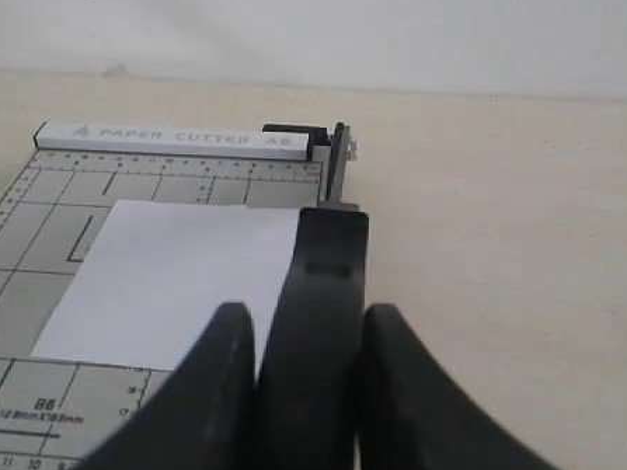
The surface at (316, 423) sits 98 mm from the camera.
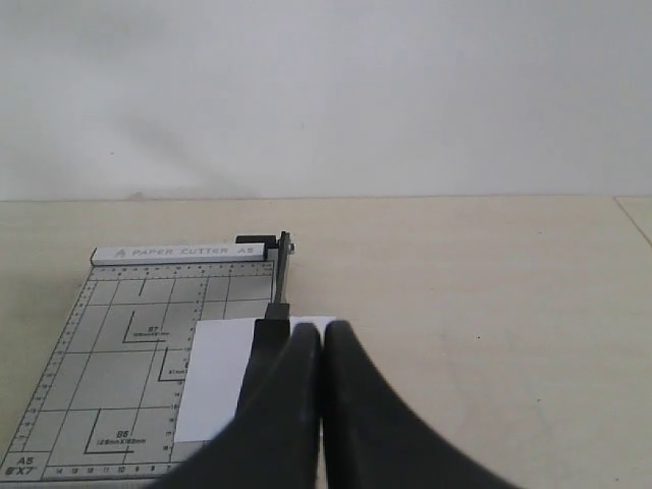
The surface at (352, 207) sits 617 mm from the camera.
